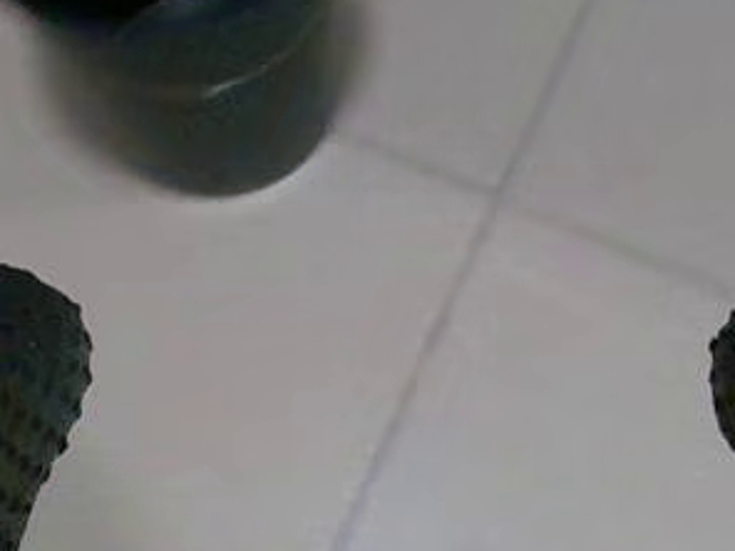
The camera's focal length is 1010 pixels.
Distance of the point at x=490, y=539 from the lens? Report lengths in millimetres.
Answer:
710 mm.
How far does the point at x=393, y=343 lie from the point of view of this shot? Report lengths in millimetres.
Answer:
760 mm.
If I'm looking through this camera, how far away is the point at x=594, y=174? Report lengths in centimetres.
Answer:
80.1 cm.
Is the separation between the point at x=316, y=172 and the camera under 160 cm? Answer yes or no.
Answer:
Yes.
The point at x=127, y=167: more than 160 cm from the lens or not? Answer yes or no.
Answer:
No.
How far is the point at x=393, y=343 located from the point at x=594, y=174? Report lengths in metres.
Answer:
0.211 m.
